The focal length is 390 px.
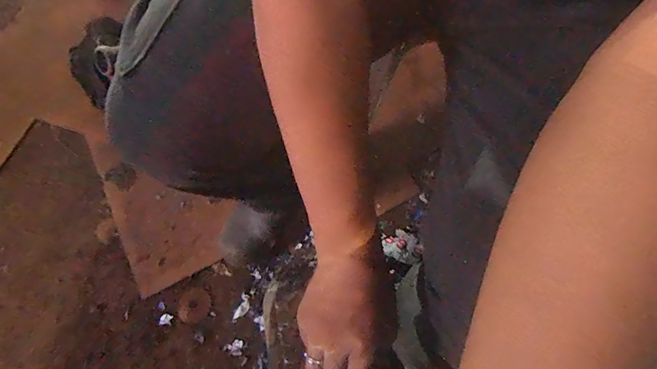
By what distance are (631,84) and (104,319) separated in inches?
34.78

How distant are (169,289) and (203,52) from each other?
56.9 centimetres

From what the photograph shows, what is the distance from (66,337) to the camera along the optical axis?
2.507 feet

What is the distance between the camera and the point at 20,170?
0.911 metres

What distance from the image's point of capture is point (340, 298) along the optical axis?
1.140 feet

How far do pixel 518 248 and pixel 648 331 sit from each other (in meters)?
0.059

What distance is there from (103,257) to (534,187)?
0.844m

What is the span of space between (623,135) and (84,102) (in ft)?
4.317

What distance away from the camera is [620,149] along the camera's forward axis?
190 millimetres

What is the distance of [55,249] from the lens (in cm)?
85.4

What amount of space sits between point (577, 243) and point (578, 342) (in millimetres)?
44

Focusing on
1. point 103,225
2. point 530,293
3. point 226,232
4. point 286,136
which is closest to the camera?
point 530,293

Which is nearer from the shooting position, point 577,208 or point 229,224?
point 577,208

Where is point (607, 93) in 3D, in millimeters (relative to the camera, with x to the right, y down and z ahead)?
(144, -47, 203)

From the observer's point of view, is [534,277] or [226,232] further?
[226,232]

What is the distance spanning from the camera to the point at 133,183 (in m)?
0.863

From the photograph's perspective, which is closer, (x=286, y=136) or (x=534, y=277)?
(x=534, y=277)

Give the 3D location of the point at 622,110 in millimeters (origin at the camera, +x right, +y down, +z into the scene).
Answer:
(146, -37, 195)

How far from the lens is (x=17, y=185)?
89.9cm

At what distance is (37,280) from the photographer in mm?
824

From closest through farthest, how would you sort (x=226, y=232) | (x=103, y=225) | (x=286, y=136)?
(x=286, y=136), (x=226, y=232), (x=103, y=225)

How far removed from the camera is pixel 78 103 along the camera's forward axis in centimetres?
115.0

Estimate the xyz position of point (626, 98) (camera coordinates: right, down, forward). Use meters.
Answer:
(0.149, -0.043, 0.196)
